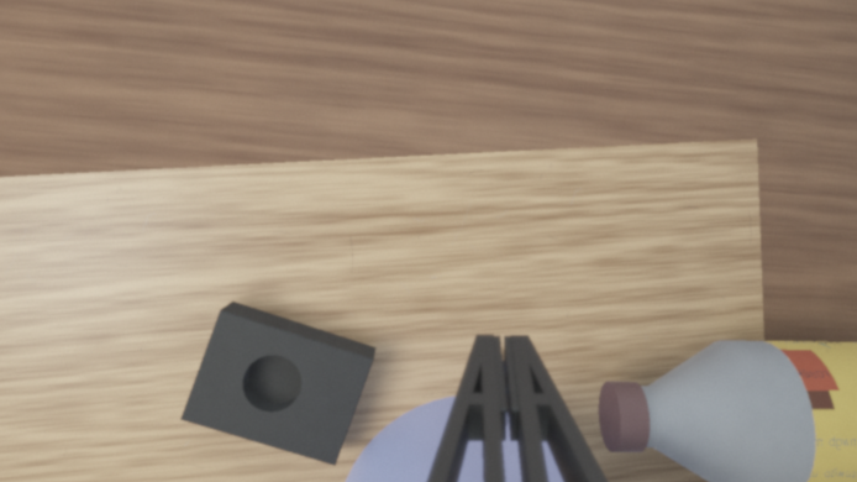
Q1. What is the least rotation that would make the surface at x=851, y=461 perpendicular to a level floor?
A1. 82 deg

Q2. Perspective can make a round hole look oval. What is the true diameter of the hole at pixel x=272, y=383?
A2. 1 inch

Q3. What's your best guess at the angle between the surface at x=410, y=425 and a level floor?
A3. 89 deg

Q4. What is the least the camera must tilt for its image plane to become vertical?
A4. 84 deg

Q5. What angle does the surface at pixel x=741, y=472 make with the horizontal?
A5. 39 deg

